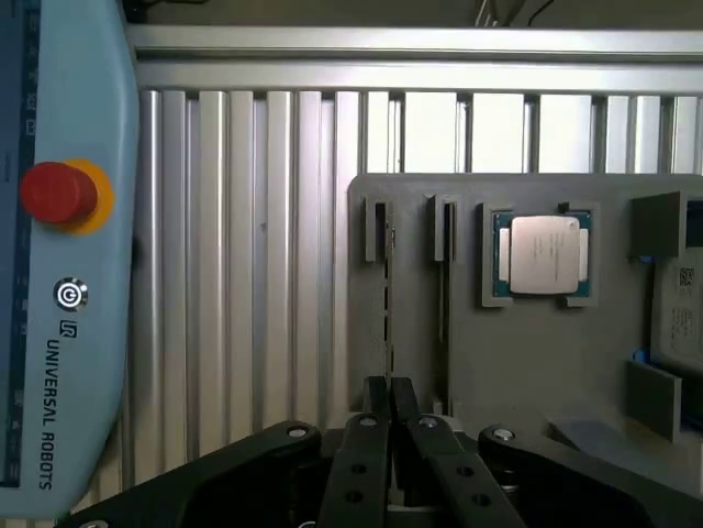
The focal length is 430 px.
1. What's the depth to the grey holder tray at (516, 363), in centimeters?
24.8
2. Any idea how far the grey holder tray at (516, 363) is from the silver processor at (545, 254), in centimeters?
6.5
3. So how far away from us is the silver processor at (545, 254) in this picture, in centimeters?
23.2
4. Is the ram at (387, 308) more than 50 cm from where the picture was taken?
nope
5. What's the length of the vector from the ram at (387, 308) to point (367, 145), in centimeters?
9.6
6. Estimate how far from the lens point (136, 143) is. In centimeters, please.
22.2
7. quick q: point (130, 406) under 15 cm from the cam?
nope
